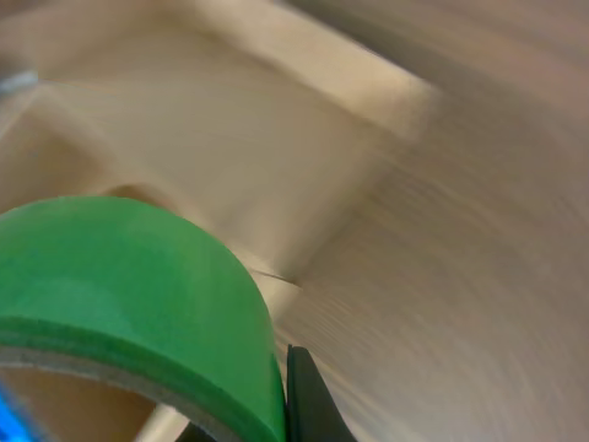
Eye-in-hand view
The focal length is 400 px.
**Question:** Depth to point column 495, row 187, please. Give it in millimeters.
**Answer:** 287

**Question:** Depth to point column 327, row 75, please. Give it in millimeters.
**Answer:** 257

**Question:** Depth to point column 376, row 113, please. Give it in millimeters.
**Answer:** 308

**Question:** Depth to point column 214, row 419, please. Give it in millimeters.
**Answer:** 60

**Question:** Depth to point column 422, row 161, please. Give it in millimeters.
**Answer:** 296

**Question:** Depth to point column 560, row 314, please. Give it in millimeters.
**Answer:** 267

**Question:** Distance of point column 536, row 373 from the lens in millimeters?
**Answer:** 262

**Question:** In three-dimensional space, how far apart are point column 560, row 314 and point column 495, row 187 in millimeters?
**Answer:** 92

